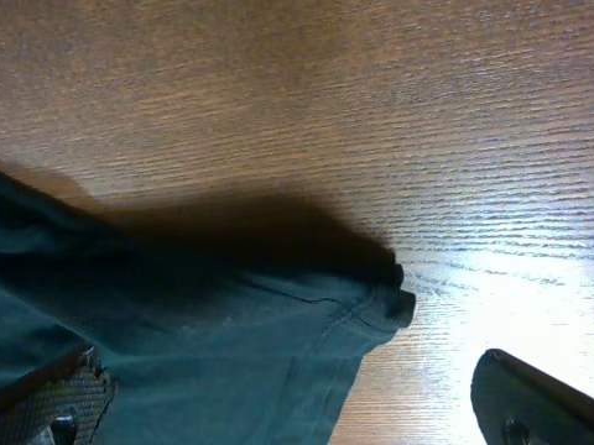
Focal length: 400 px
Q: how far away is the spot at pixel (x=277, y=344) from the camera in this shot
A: 7.9 inches
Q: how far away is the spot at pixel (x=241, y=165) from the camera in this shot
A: 6.7 inches
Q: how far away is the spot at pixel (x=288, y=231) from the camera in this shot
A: 7.1 inches
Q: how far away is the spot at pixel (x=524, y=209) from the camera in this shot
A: 6.4 inches
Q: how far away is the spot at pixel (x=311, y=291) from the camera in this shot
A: 7.0 inches
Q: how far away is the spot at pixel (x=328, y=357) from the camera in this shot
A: 8.1 inches
